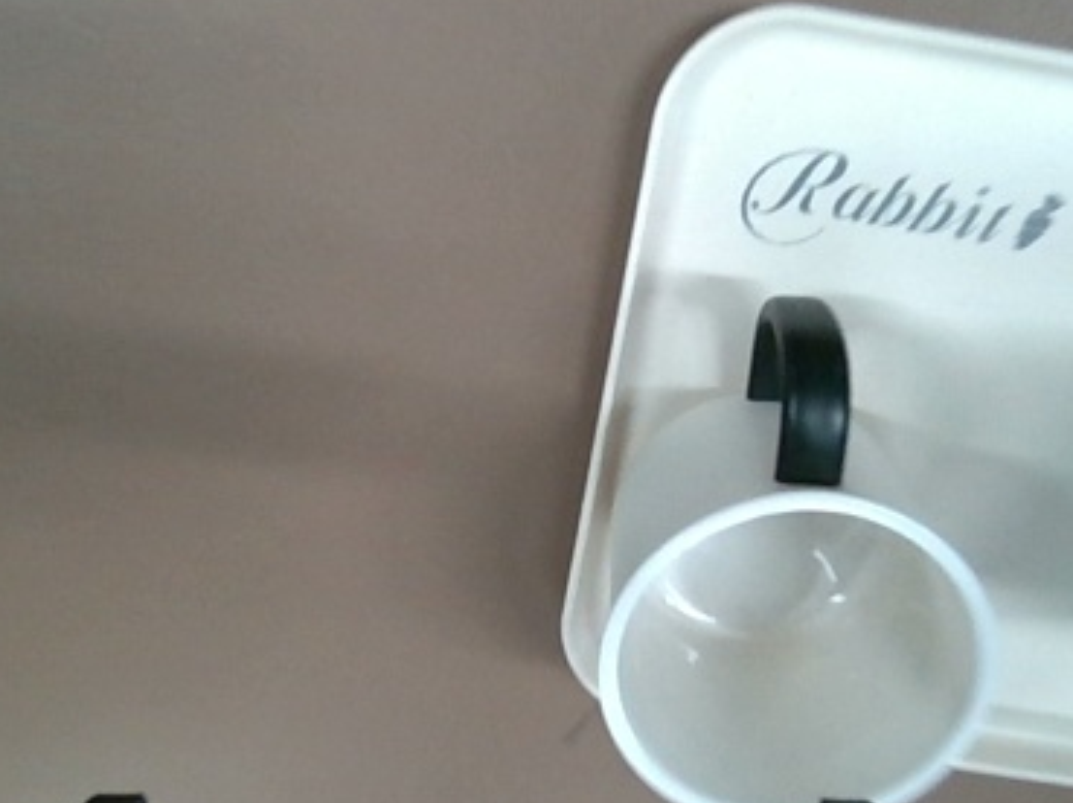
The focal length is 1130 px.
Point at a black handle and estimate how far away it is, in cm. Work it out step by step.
Position in the image: (798, 356)
Edge pixels: (799, 298), (799, 484)
Apparent size = 484 − 298 = 186 px
True size ≈ 4.6 cm
Distance = focal length × true size ÷ apparent size = 1130 × 4.6 ÷ 186 = 27.9 cm
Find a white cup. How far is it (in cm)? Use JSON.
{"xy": [798, 638], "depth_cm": 35.3}
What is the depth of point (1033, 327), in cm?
32.1
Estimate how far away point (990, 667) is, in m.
0.26
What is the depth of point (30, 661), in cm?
38.0
